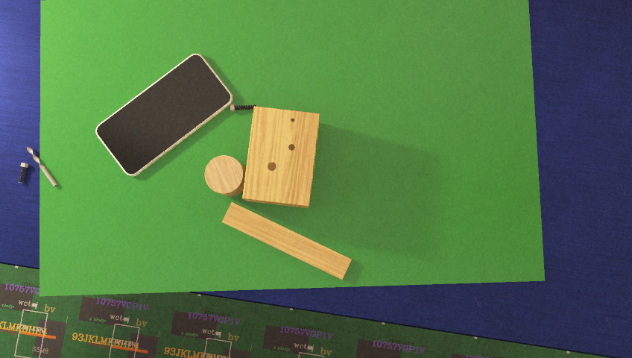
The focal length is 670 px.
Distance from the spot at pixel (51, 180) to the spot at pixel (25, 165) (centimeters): 3.6 cm
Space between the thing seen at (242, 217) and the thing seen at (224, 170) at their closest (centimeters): 0.7 cm
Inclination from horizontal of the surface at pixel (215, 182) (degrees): 0 degrees
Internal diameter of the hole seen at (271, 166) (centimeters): 1.0 cm
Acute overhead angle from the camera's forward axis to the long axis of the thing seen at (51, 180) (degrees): 38 degrees
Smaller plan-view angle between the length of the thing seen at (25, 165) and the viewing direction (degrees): 9 degrees
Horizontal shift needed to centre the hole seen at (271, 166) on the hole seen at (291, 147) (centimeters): 3.0 cm
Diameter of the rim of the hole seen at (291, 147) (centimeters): 0.7 cm
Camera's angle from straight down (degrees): 5 degrees
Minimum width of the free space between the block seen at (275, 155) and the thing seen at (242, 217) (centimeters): 0.9 cm
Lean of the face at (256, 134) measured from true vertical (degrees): 90 degrees
